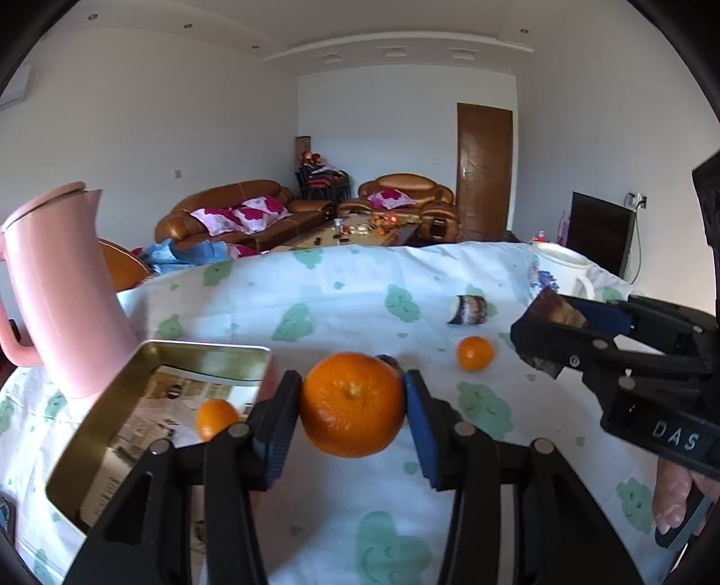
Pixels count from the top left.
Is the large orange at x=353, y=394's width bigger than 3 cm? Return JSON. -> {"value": true}
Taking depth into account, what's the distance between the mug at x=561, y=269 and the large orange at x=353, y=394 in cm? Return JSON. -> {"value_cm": 34.7}
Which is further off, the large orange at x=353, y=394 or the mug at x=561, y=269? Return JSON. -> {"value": "mug"}
